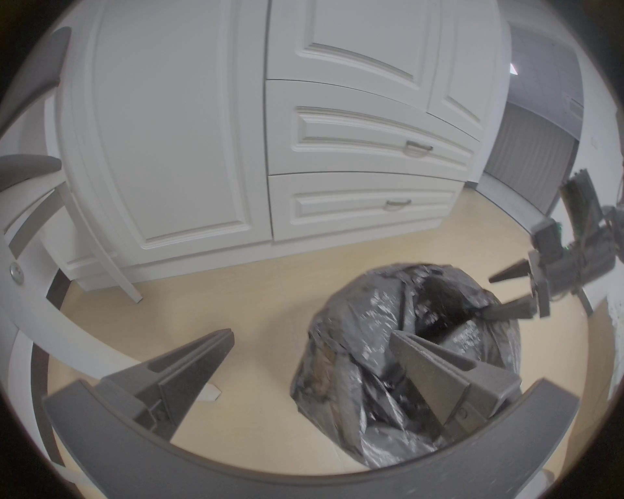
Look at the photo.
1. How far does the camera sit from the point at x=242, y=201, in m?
0.349 m
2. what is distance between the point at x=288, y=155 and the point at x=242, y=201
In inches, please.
5.5 in
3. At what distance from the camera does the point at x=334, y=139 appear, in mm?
312 mm
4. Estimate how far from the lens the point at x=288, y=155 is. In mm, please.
310 mm
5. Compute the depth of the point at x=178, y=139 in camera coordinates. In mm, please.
217 mm
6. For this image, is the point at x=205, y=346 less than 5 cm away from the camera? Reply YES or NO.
NO
